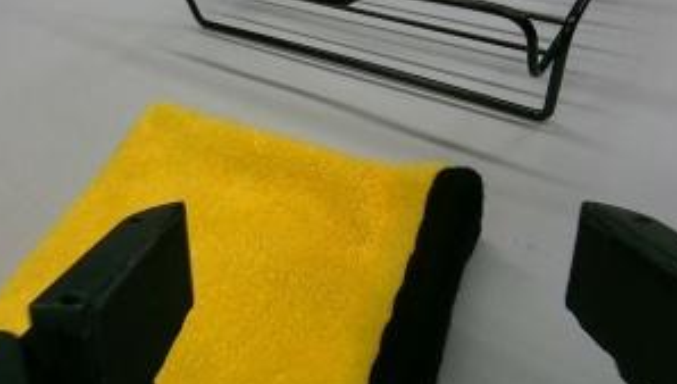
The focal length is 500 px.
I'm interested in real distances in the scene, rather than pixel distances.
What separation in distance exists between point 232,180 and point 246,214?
0.017 m

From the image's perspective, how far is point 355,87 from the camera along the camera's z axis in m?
0.226

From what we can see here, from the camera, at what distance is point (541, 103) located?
0.199 m

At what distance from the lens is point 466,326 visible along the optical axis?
0.148 metres

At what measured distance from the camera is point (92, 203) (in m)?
0.192

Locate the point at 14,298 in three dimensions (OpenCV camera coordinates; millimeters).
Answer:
(-115, 38, 173)

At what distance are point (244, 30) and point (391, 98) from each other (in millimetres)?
102

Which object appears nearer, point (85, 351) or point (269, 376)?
point (85, 351)

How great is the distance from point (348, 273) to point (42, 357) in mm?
97

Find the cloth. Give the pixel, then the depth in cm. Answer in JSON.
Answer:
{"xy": [287, 264], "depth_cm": 15.7}

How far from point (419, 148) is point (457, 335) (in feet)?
0.253

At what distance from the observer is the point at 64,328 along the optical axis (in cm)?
6.2

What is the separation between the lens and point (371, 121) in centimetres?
21.0

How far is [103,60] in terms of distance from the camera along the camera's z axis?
0.282 meters

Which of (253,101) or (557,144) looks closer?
(557,144)

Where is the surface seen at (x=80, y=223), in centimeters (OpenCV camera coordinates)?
(-9.8, 1.2, 18.7)

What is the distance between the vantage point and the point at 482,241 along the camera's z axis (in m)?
0.165

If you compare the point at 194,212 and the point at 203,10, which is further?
the point at 203,10
